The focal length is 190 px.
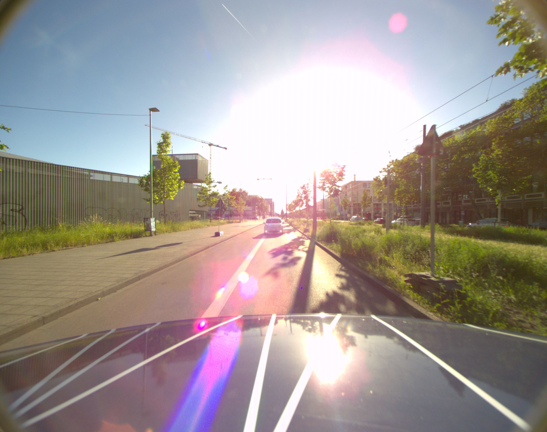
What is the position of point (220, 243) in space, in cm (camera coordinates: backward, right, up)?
(-1181, -333, -159)

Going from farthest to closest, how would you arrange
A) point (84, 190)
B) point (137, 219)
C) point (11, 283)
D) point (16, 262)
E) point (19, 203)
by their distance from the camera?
point (137, 219) → point (84, 190) → point (19, 203) → point (16, 262) → point (11, 283)

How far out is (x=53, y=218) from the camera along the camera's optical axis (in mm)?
14827

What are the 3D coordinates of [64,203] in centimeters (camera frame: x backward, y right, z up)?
(-1544, -1692, 115)

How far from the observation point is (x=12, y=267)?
230 inches

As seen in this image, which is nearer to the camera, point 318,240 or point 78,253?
point 78,253

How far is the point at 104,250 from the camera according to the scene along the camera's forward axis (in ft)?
29.0

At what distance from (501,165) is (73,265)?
871 inches

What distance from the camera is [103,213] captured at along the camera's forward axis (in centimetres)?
1857

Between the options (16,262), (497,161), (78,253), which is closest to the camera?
(16,262)

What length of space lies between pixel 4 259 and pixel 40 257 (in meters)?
0.87

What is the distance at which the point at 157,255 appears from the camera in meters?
7.86

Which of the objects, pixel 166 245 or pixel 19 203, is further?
pixel 19 203

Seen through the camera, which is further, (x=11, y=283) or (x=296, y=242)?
(x=296, y=242)

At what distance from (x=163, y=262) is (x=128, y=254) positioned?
2316 mm

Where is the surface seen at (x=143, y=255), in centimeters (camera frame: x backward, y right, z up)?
(-798, -546, -153)

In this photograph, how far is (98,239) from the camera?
10.1 metres

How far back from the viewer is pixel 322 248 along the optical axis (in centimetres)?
911

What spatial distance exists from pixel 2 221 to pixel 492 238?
29770mm

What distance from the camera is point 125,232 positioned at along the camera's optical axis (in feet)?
39.5

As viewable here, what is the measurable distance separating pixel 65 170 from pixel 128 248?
502 inches

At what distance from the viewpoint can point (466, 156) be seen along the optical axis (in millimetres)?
33609

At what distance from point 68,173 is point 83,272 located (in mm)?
15967
